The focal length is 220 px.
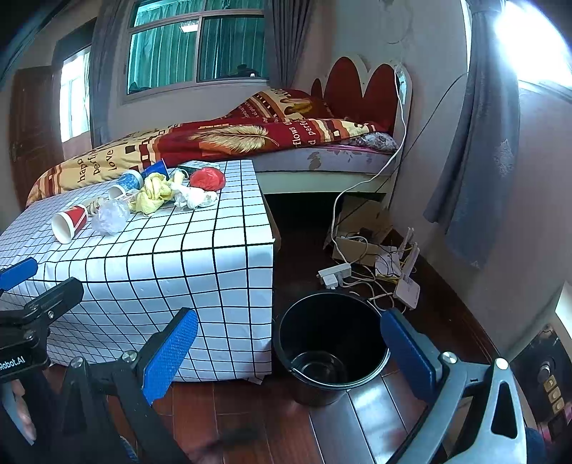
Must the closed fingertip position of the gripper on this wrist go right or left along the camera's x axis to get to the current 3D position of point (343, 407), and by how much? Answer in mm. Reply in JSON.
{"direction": "right", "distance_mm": 145}

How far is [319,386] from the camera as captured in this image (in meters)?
0.305

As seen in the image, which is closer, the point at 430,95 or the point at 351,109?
the point at 430,95

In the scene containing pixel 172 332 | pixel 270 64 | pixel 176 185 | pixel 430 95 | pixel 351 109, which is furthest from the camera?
pixel 270 64

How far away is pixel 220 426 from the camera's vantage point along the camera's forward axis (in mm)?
392

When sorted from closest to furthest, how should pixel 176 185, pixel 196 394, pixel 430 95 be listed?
1. pixel 176 185
2. pixel 196 394
3. pixel 430 95

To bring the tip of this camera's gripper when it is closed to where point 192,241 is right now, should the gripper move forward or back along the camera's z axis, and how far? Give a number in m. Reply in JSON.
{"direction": "forward", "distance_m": 0.159}

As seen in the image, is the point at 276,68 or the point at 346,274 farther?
the point at 276,68

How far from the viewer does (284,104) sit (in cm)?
134.3

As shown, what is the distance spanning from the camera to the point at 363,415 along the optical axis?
0.430 metres

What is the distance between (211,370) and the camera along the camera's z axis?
41.1cm

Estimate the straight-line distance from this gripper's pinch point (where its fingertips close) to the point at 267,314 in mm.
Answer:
245

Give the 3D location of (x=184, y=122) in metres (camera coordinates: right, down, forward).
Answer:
(-1.031, -1.228, 1.735)

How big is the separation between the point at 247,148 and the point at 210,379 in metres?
0.736

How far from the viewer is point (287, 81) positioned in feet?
5.620

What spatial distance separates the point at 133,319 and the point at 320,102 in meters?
1.701

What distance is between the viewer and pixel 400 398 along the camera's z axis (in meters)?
0.458

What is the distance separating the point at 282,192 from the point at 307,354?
0.635m

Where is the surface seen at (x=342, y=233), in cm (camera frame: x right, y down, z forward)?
(27.4, -6.7, 110.3)

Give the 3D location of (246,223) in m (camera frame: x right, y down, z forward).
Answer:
(-0.065, -0.034, 0.329)

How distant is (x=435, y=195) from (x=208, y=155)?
0.800m

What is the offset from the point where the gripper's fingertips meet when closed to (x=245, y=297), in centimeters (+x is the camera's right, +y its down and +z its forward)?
(-7.1, 4.6, 21.0)

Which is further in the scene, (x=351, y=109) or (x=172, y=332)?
(x=351, y=109)

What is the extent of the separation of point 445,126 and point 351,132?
420 mm

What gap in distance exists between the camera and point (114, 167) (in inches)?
24.10

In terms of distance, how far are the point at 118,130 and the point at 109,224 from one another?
2.257 metres

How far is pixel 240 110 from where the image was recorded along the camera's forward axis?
1.608m
